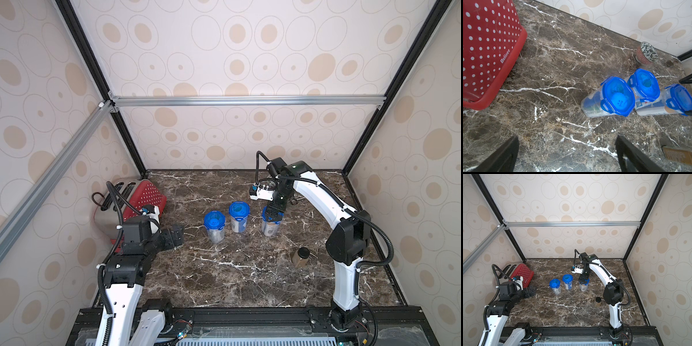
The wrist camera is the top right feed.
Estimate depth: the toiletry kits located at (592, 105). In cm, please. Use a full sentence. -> The toiletry kits located at (592, 105) has a depth from the camera of 27.9 centimeters.
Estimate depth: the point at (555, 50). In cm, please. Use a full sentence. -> The point at (555, 50) has a depth from the camera of 38.8 centimeters.
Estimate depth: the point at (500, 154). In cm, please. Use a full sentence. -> The point at (500, 154) has a depth from the camera of 6.4 centimeters.
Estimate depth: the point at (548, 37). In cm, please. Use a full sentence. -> The point at (548, 37) has a depth from the camera of 39.5 centimeters.
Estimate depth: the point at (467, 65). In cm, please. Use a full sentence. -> The point at (467, 65) has a depth from the camera of 15.9 centimeters.
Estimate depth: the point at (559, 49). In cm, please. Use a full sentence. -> The point at (559, 49) has a depth from the camera of 39.7 centimeters.
